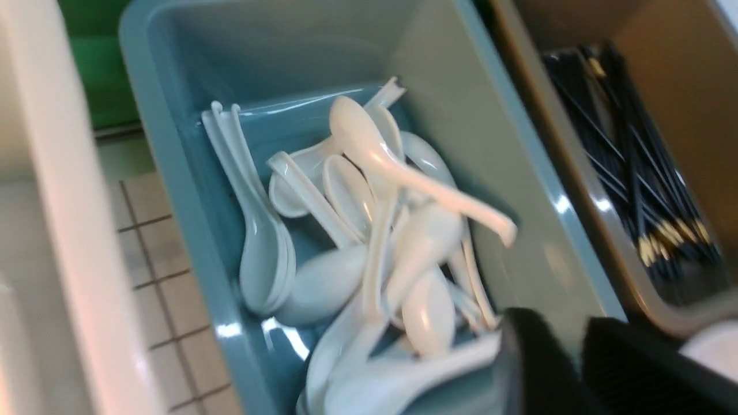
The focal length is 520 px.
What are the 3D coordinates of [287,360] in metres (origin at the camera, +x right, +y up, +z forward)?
(-0.054, -0.095, 0.337)

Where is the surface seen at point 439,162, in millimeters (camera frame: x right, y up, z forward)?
(52, 39, 400)

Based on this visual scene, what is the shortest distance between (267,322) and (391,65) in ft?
0.739

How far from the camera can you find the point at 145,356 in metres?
0.193

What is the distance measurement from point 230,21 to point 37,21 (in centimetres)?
12.2

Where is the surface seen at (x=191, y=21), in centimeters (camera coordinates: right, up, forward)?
(-10.6, 11.4, 31.0)

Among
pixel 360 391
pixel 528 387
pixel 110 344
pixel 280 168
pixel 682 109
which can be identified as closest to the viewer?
pixel 528 387

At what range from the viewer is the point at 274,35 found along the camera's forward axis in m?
0.345

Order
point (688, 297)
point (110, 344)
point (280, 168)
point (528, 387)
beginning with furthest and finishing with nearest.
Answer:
1. point (688, 297)
2. point (280, 168)
3. point (110, 344)
4. point (528, 387)

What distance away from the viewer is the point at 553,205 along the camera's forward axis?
13.18 inches

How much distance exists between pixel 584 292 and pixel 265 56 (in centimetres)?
26.2

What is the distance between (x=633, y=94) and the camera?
1.719 ft

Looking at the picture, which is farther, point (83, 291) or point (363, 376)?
point (363, 376)

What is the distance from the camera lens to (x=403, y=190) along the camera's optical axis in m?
0.367

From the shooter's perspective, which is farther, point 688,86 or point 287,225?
point 688,86

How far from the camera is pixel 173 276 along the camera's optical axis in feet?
1.128

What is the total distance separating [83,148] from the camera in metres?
0.212

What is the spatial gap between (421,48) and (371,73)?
4.7 cm

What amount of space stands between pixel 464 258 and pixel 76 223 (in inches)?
10.41

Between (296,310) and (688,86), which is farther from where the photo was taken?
(688,86)

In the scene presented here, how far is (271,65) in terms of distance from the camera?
0.370 meters

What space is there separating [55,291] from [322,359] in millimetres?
168

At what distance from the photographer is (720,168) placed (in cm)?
48.9
